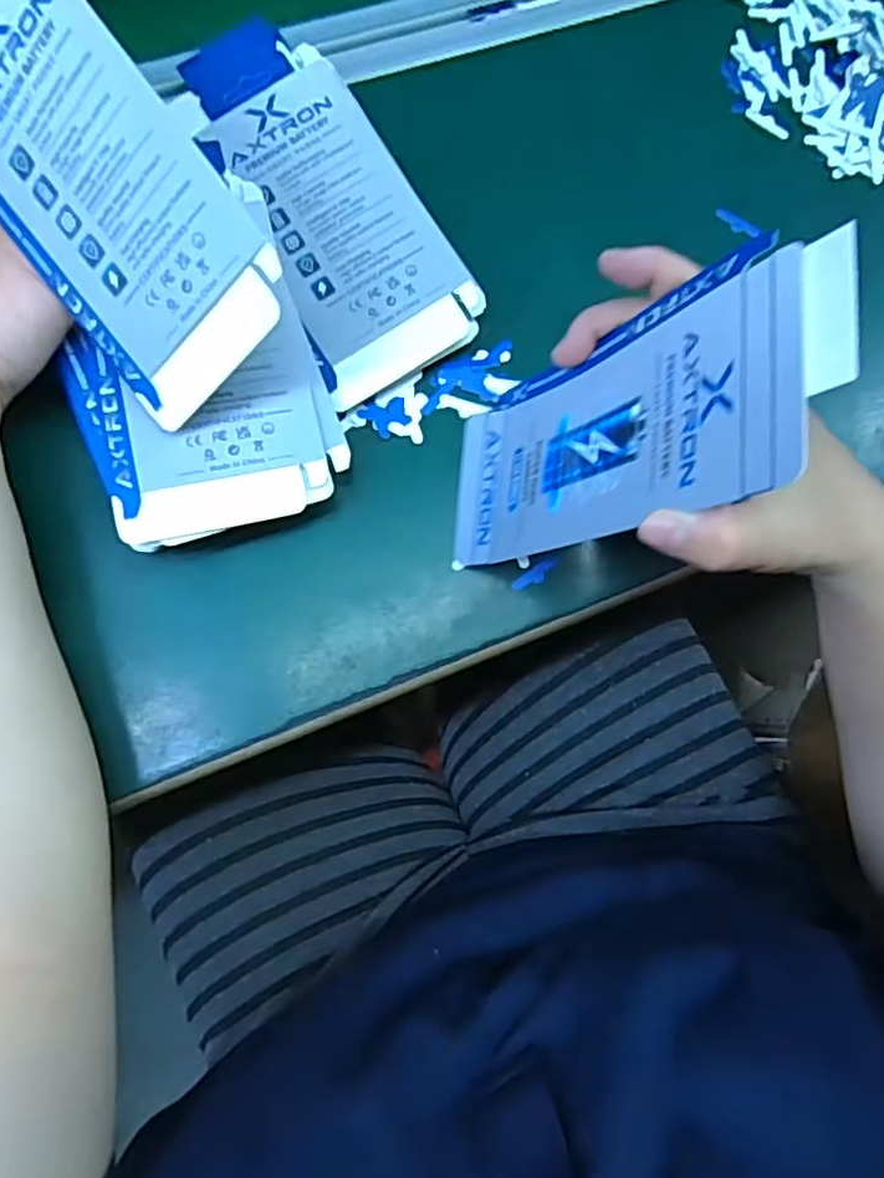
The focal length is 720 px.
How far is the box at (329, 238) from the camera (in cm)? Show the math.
Endpoints: (247, 22), (421, 370)
Actual size ≈ 18.7 cm
Size in the image = √((421 - 247)² + (370 - 22)²) = 389 px
Depth = focal length · actual size / size in the image = 720 · 18.7 / 389 = 34.6 cm
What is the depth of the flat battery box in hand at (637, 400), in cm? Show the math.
Endpoints: (454, 555), (859, 309)
Actual size ≈ 18.1 cm
Size in the image = √((859 - 454)² + (555 - 309)²) = 474 px
Depth = focal length · actual size / size in the image = 720 · 18.1 / 474 = 27.5 cm
